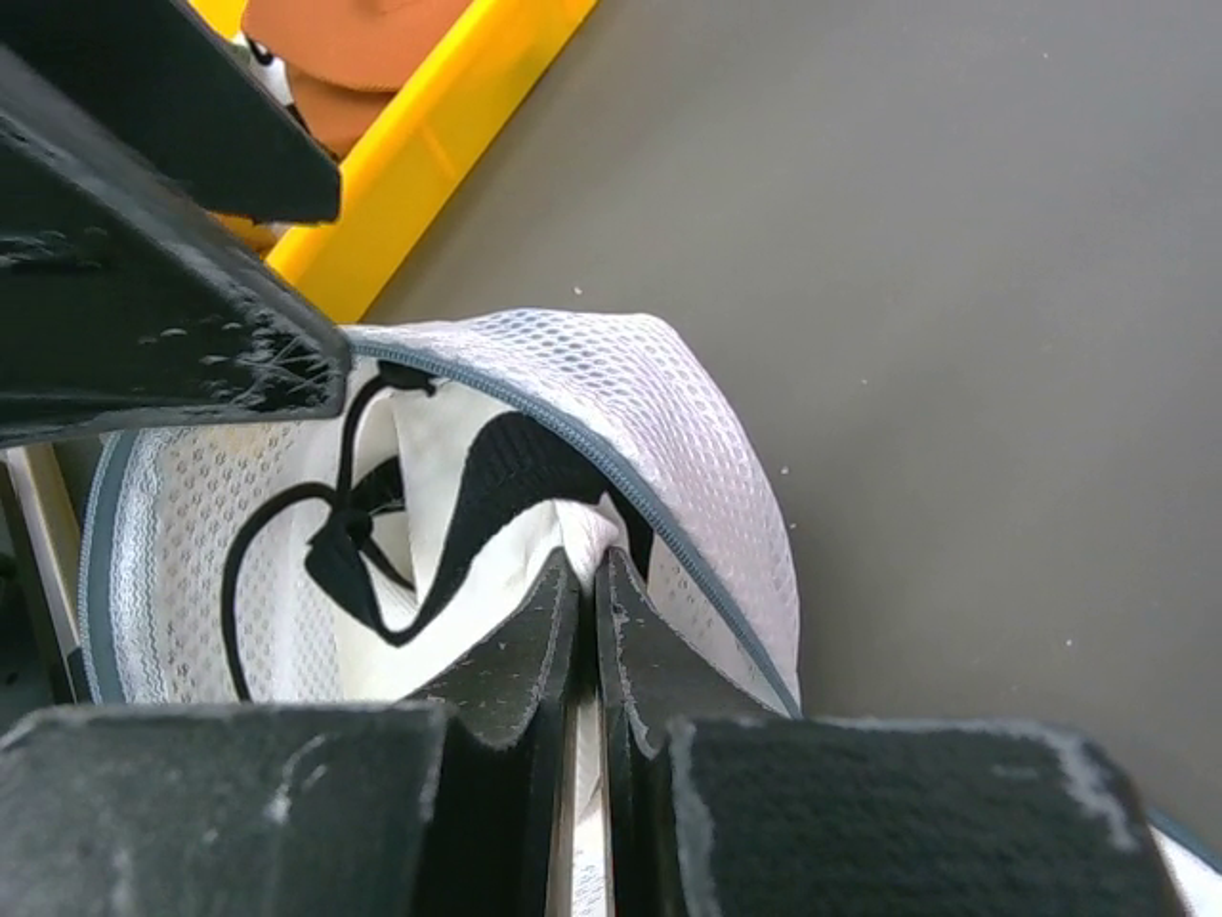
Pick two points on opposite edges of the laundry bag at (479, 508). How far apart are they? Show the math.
Physical span: about 15.3 cm
Opposite edges: (90, 502), (779, 514)
Apparent span = sqrt((779 - 90)^2 + (514 - 502)^2) = 689 px
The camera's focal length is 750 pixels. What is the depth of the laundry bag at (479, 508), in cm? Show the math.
Distance from the camera = focal length * physical span / apparent span = 750 * 15.3 / 689 = 16.7 cm
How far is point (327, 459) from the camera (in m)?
0.179
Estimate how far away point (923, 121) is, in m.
0.319
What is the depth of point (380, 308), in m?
0.365
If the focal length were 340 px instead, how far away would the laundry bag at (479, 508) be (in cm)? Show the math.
Distance from the camera = focal length * physical span / apparent span = 340 * 15.3 / 689 = 7.6 cm
